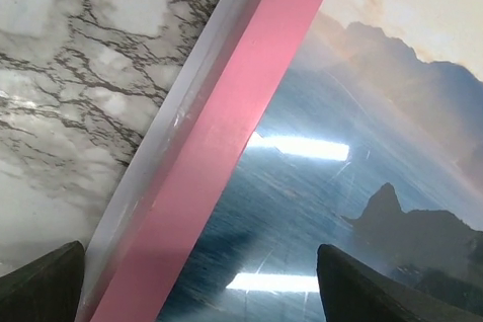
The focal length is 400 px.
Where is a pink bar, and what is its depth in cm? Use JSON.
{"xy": [146, 273], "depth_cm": 14.2}
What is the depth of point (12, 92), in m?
0.139
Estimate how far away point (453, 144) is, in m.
0.202
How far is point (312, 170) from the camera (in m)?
0.179
